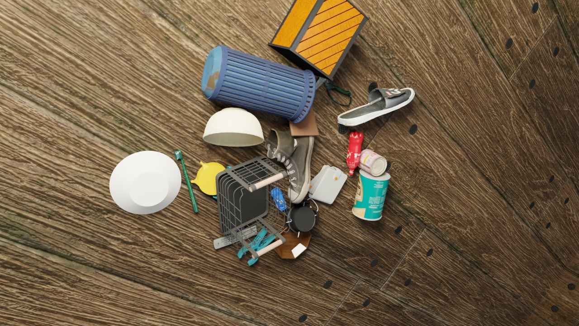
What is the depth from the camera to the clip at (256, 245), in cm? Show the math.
Edges: (266, 228), (240, 258)
Physical span across the line of sight ≈ 12.1 cm
Span in the image = √((266 − 240)² + (258 − 228)²) = 40 px
Focal length ≈ 420 px
Depth = focal length × physical span ÷ span in the image = 420 × 12.1 ÷ 40 = 127.0 cm
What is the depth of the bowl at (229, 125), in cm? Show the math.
Edges: (203, 134), (263, 134)
Physical span across the line of sight ≈ 15.1 cm
Span in the image = 263 − 203 = 60 px
Depth = focal length × physical span ÷ span in the image = 420 × 15.1 ÷ 60 = 105.7 cm
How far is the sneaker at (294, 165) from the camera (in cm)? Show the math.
Edges: (289, 131), (289, 200)
Physical span across the line of sight ≈ 19.5 cm
Span in the image = 200 − 131 = 69 px
Depth = focal length × physical span ÷ span in the image = 420 × 19.5 ÷ 69 = 118.7 cm
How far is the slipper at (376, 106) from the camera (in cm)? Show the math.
Edges: (337, 120), (413, 89)
Physical span across the line of sight ≈ 24.3 cm
Span in the image = √((413 − 337)² + (120 − 89)²) = 82 px
Depth = focal length × physical span ÷ span in the image = 420 × 24.3 ÷ 82 = 124.5 cm
